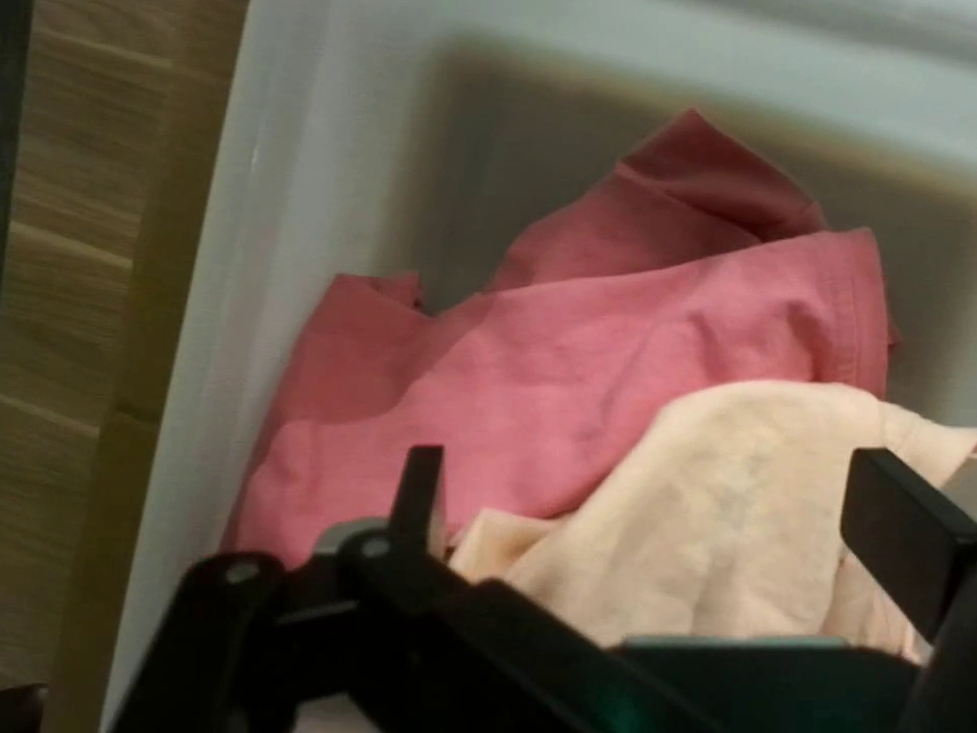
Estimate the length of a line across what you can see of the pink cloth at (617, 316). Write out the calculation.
Real size ≈ 20.3 cm
Edges: (261, 449), (840, 233)
Apparent size = √((840 - 261)² + (449 - 233)²) = 618 px
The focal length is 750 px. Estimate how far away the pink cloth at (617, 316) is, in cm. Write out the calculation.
Depth = focal length × real size / apparent size = 750 × 20.3 / 618 = 24.6 cm
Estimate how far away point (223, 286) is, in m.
0.234
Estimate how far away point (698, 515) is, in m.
0.211
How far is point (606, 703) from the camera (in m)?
0.075
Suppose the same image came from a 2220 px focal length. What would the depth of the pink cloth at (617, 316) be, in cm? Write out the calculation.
Depth = focal length × real size / apparent size = 2220 × 20.3 / 618 = 72.9 cm
